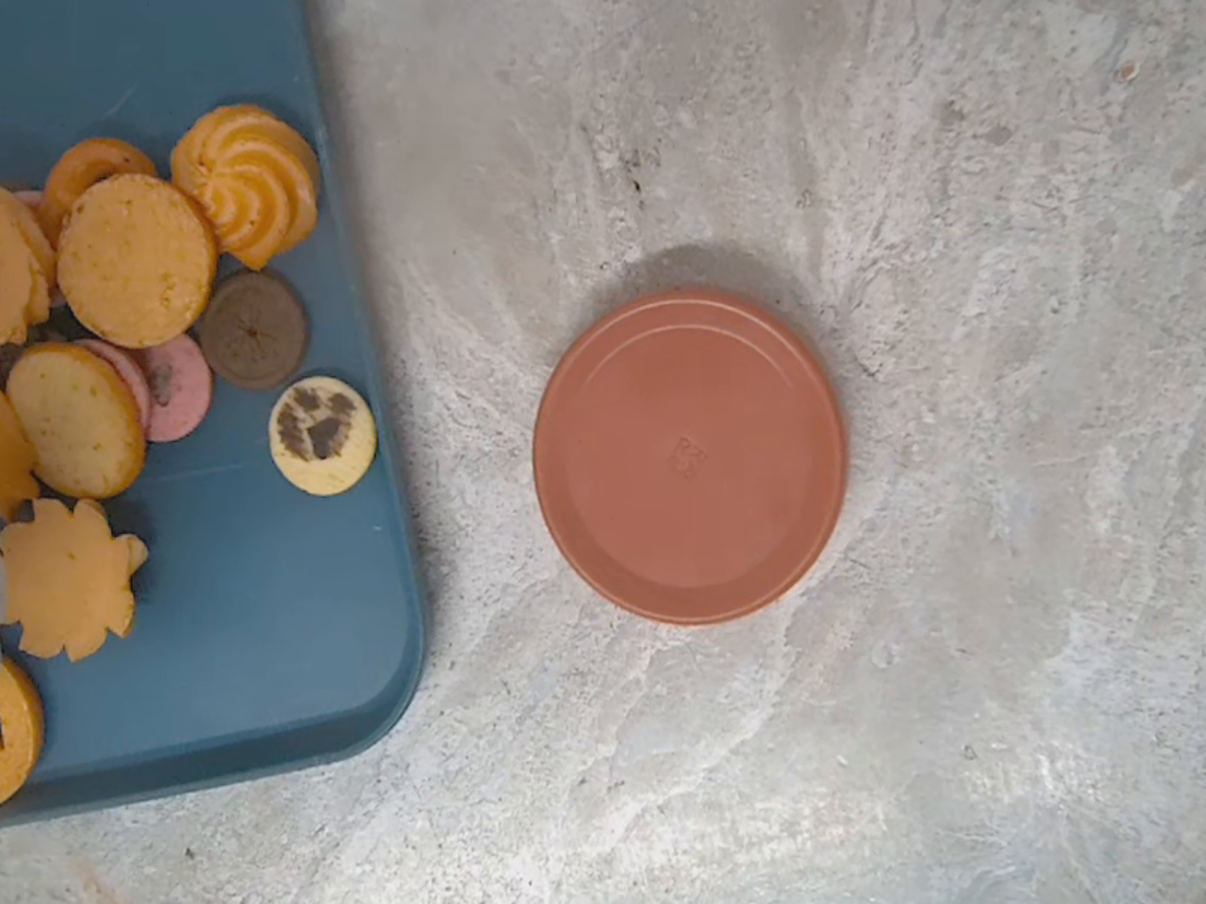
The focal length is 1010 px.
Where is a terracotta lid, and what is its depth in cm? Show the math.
Position in the image: (690, 430)
Endpoints: (534, 458), (845, 458)
Size in pixels = 845 - 534 = 311 px
True size ≈ 8.1 cm
Distance = focal length × true size / size in pixels = 1010 × 8.1 / 311 = 26.3 cm
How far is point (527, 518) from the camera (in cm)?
28.7
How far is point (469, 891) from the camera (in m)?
0.295
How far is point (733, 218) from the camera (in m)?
0.274
